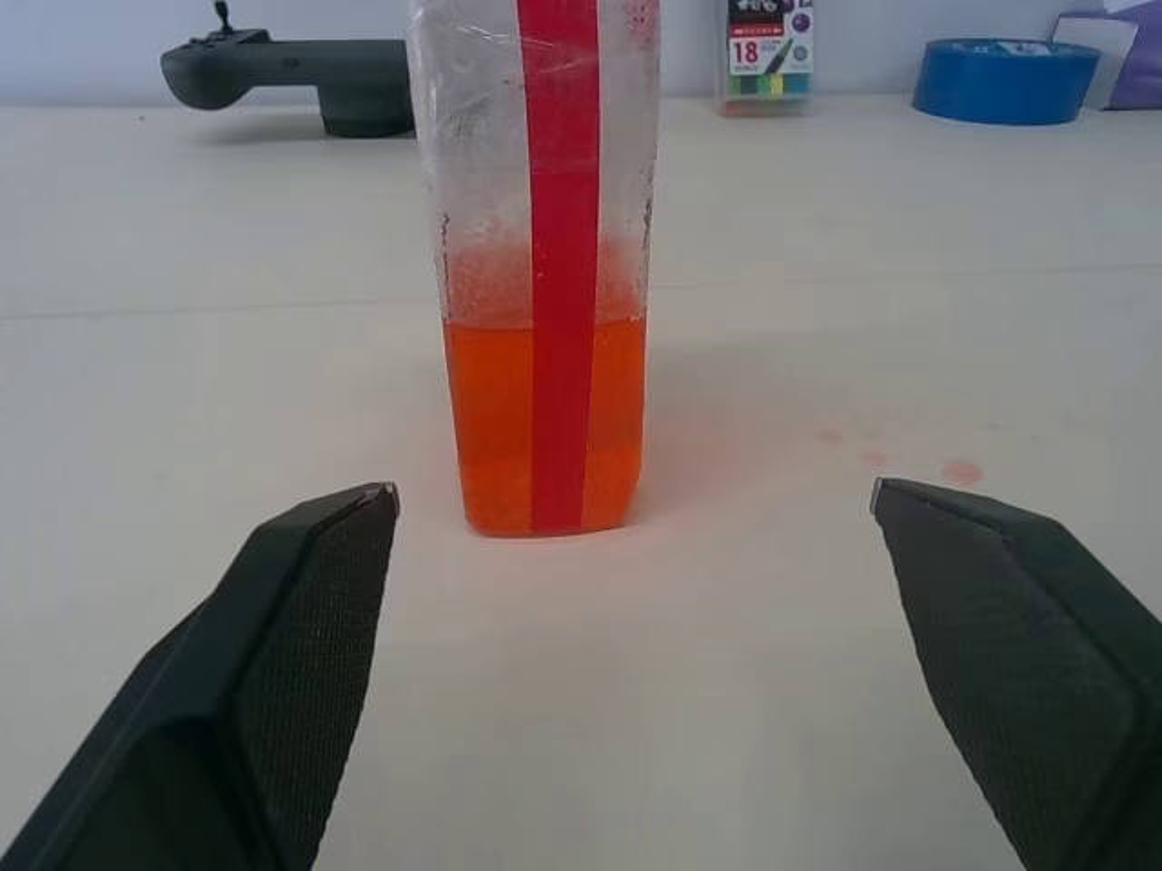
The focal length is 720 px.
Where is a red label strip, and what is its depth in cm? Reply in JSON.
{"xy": [558, 28], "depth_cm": 11.9}
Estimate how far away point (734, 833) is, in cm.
10.9
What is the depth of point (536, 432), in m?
0.154
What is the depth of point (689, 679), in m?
0.133
